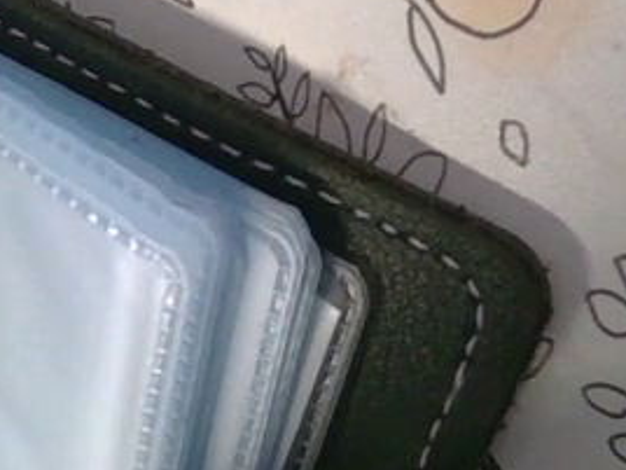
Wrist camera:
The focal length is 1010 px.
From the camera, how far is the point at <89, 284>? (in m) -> 0.082
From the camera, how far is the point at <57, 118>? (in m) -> 0.083
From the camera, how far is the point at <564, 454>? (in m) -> 0.078
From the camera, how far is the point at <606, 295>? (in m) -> 0.072
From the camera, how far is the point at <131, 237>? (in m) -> 0.078
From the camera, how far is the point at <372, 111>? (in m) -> 0.077
